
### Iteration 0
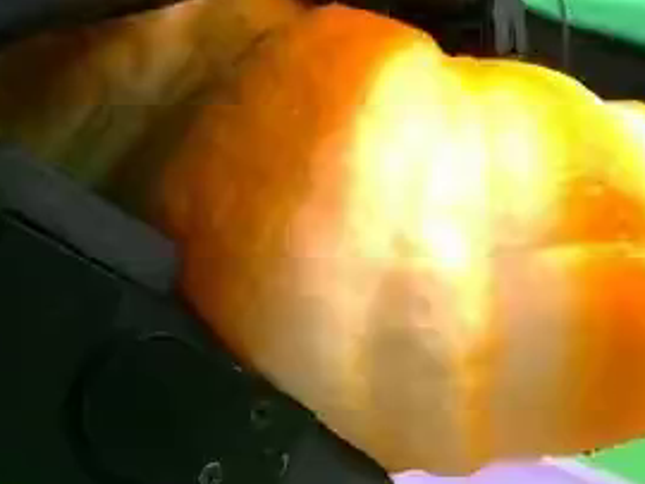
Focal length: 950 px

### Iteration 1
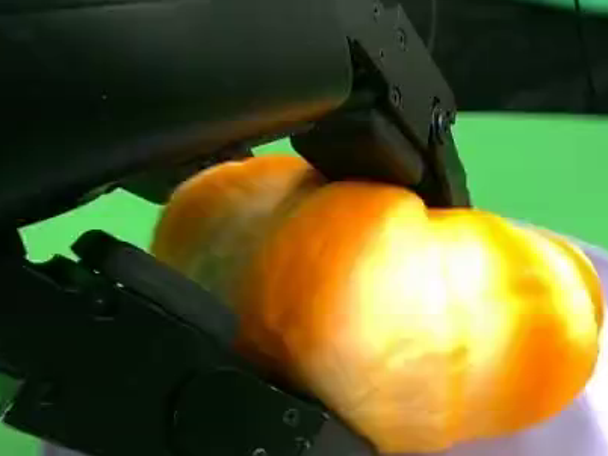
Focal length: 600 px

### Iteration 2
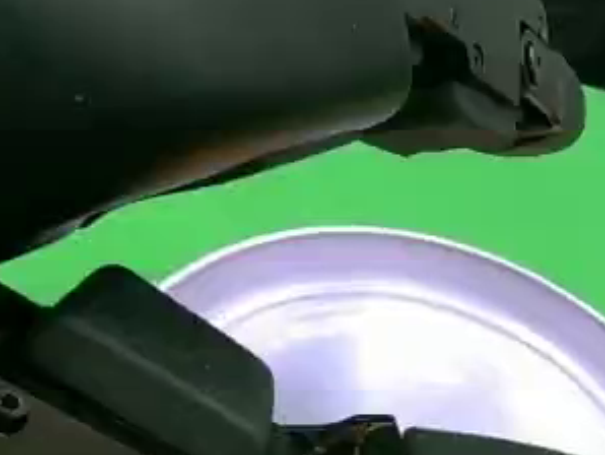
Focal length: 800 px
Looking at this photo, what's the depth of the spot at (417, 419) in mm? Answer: 258 millimetres
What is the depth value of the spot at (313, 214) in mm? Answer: 349 millimetres
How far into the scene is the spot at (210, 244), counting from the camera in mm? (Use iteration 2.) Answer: 324 millimetres
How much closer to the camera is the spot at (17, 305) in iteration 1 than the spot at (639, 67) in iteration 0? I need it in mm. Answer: 727 millimetres
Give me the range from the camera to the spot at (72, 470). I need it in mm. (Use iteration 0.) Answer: 89 millimetres
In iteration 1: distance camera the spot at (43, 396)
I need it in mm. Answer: 79 millimetres
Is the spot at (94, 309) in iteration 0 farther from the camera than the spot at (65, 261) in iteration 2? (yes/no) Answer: No
